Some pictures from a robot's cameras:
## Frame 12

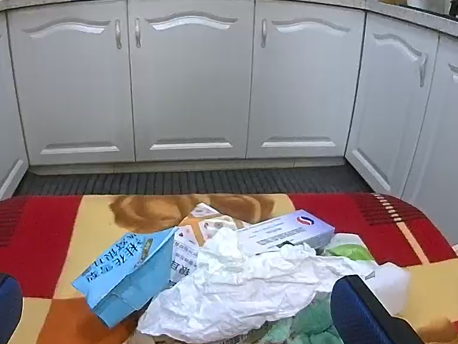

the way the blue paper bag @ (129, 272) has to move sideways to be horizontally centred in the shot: right.
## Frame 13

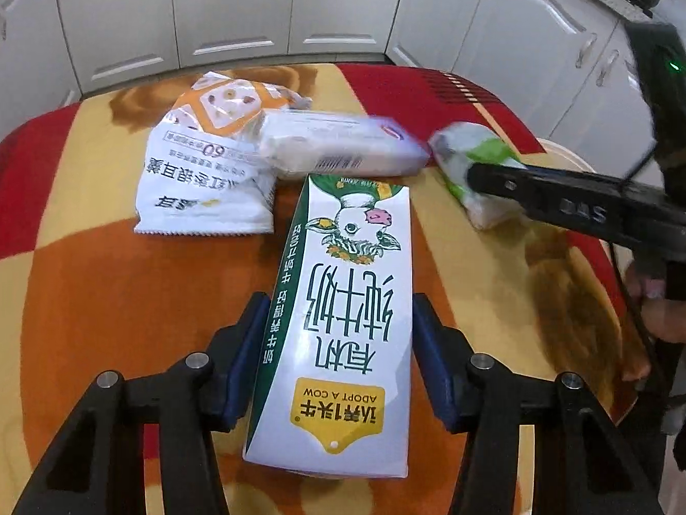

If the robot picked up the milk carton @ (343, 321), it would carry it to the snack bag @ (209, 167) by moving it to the left in the frame.
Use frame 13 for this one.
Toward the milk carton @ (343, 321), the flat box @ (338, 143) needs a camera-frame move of 0cm right, 7cm down and 5cm back.
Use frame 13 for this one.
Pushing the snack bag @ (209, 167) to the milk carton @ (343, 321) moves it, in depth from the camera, closer
